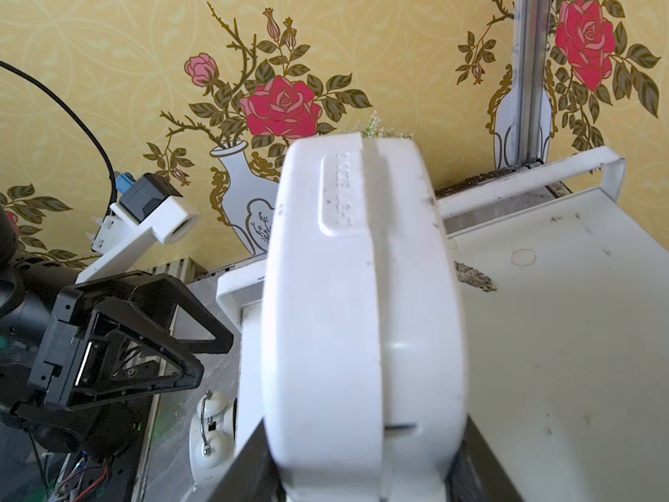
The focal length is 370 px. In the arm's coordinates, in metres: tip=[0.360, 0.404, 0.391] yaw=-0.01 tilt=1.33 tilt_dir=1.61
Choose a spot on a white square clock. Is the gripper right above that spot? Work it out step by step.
White square clock: pixel (363, 326)
Spot straight below the gripper: (361, 423)
Error right in the image ≈ 0.009 m
Error up in the image ≈ -0.001 m
Image right, in the arm's axes = (cos(yaw), sin(yaw)) = (cos(-0.01), sin(-0.01)) = (1.000, -0.010)
Image up, in the arm's axes = (-sin(yaw), cos(yaw)) = (0.010, 1.000)
Move = error right × image right + error up × image up = 0.009 × (1.000, -0.010) + (-0.001) × (0.010, 1.000) = (0.009, -0.001) m
Goal = tip + move = (0.360, 0.404) + (0.009, -0.001) = (0.369, 0.403) m
Length of the move = √(0.009² + (-0.001)²) = 0.009 m
Lined up (within 0.02 m)? 0.009 < 0.02, so yes
